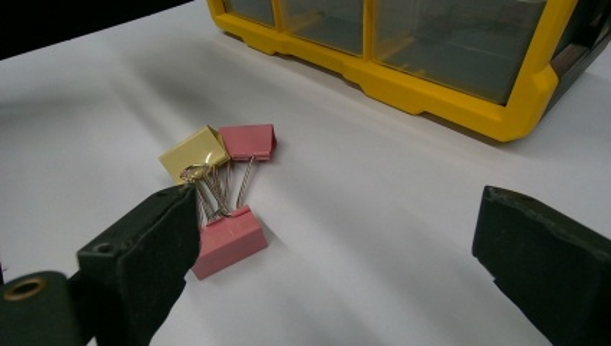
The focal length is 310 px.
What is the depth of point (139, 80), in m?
0.360
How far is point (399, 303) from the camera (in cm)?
14.9
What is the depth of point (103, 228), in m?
0.206
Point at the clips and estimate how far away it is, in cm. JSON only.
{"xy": [229, 240], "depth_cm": 16.6}
